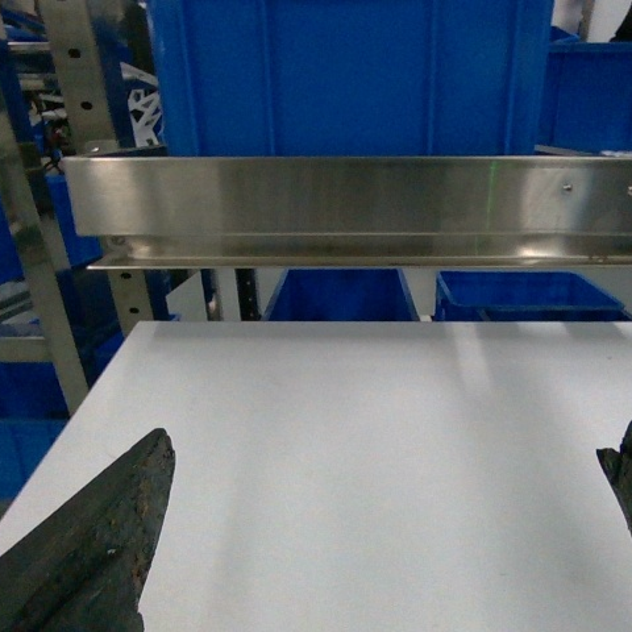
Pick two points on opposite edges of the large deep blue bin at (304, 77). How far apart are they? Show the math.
Real size ≈ 32.3 cm
Edges: (159, 77), (544, 77)
Apparent size = 544 − 159 = 385 px
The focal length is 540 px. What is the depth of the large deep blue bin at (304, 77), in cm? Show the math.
Depth = focal length × real size / apparent size = 540 × 32.3 / 385 = 45.3 cm
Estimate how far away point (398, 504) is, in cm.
36.1
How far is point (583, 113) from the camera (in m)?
0.925
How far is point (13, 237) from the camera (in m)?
0.609
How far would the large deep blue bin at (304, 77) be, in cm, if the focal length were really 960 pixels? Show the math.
Depth = focal length × real size / apparent size = 960 × 32.3 / 385 = 80.5 cm
